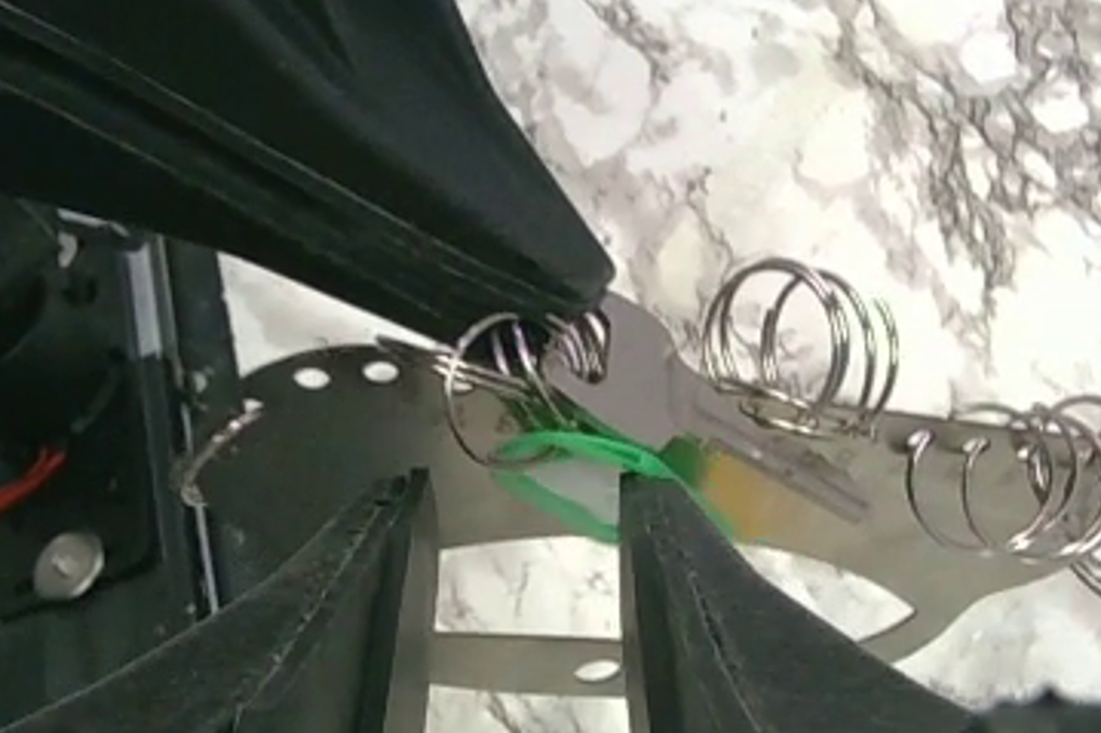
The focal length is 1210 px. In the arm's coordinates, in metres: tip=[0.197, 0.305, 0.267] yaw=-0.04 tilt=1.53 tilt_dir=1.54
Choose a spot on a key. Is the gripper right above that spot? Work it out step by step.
Key: at (654, 400)
Spot straight below the gripper: (523, 506)
Error right in the image ≈ 0.018 m
Error up in the image ≈ 0.012 m
Image right, in the arm's axes = (cos(yaw), sin(yaw)) = (cos(-0.04), sin(-0.04)) = (0.999, -0.040)
Image up, in the arm's axes = (-sin(yaw), cos(yaw)) = (0.040, 0.999)
Move = error right · image right + error up · image up = 0.018 · (0.999, -0.040) + 0.012 · (0.040, 0.999) = (0.018, 0.011) m
Target = tip + move = (0.197, 0.305) + (0.018, 0.011) = (0.215, 0.316) m
Length of the move = √(0.018² + 0.011²) = 0.021 m
Lined up (within 0.02 m)? 0.021 ≥ 0.02, so no
